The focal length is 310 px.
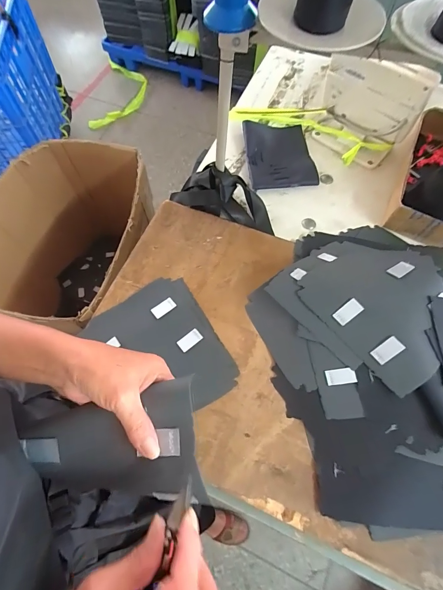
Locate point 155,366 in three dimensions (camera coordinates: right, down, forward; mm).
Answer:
(-57, 61, 263)

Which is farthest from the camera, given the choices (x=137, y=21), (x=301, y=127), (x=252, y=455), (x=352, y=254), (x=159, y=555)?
(x=137, y=21)

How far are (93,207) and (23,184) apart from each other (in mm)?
260

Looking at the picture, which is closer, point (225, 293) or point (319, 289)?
point (319, 289)

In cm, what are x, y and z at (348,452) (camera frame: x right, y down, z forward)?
(16.1, 20.3, 41.3)

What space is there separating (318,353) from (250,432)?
0.474ft

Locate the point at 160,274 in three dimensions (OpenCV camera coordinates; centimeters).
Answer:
(-10.5, -3.5, 52.7)

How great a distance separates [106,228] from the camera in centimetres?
125.9

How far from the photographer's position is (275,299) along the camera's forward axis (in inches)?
18.58

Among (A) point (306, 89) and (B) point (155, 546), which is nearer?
(B) point (155, 546)

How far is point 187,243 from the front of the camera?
1.836 feet

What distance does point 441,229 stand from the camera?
20.97 inches

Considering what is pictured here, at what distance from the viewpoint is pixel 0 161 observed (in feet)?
5.13

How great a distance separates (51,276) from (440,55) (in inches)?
54.82

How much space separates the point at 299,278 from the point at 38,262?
4.023ft

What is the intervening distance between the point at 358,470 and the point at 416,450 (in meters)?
0.08

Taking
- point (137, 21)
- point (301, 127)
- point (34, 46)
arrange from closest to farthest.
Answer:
point (301, 127) → point (34, 46) → point (137, 21)

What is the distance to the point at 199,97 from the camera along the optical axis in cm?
209.5

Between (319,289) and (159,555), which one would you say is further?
(319,289)

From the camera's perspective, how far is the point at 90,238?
1.28m

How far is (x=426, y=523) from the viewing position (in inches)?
15.54

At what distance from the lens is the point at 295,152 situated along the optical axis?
2.149 ft

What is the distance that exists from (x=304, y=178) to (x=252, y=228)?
0.499 ft
